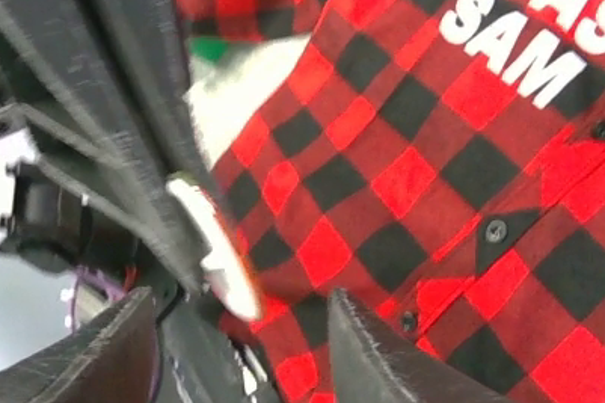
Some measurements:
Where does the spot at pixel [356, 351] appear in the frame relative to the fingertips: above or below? Below
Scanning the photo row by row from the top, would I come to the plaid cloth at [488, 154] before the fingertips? Yes
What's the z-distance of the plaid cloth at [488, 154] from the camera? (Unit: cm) About 37.9 centimetres
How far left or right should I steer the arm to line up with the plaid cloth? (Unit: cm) Right: 15.0 centimetres
